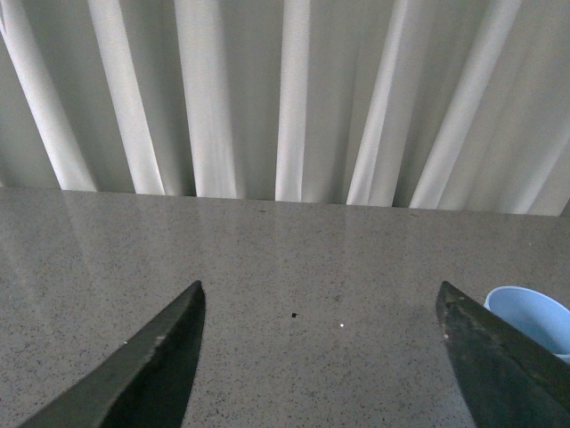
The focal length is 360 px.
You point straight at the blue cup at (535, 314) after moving 232 millimetres to the right and 177 millimetres down.
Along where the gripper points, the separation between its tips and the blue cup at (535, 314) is 169 millimetres.
